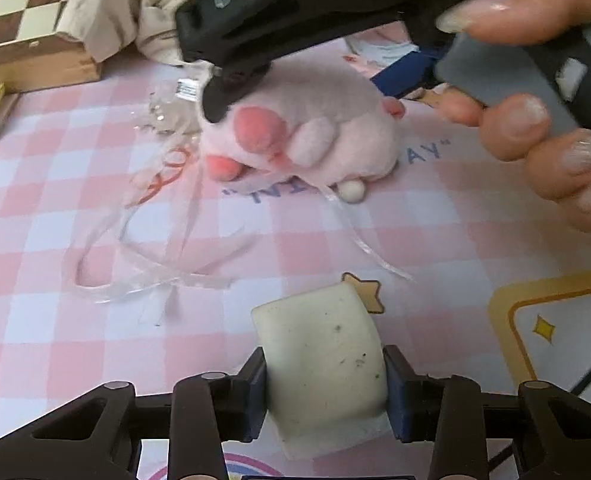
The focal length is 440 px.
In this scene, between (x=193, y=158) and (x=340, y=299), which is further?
(x=193, y=158)

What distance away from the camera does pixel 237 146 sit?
187 mm

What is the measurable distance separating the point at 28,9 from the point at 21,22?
0.51 inches

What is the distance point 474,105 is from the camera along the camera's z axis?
0.13 m

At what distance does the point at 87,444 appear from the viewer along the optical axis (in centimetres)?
6.8

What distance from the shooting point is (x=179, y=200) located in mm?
230

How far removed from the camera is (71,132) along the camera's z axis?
0.862ft

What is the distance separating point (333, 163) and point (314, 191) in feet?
0.10

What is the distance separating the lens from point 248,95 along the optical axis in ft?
0.57

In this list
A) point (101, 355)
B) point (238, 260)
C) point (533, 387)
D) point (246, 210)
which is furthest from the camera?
point (246, 210)

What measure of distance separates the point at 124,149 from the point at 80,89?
94 millimetres

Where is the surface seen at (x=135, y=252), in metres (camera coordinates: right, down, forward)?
(-0.077, 0.006, 0.205)

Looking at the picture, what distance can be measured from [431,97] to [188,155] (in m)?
0.20

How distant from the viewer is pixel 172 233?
215 millimetres

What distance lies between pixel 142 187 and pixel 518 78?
19.3cm

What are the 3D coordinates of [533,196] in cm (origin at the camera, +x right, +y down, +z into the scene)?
(15.5, -3.0, 26.1)

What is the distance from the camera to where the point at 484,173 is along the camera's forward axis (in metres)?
0.27

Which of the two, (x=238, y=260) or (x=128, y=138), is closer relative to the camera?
(x=238, y=260)

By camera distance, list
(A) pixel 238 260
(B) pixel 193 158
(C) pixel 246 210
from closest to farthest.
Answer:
(A) pixel 238 260
(C) pixel 246 210
(B) pixel 193 158

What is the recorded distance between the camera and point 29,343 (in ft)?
0.55

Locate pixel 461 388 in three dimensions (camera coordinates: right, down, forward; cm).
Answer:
(3.6, 3.3, 9.0)

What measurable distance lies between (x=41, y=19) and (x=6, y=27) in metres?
0.03

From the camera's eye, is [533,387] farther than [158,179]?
No
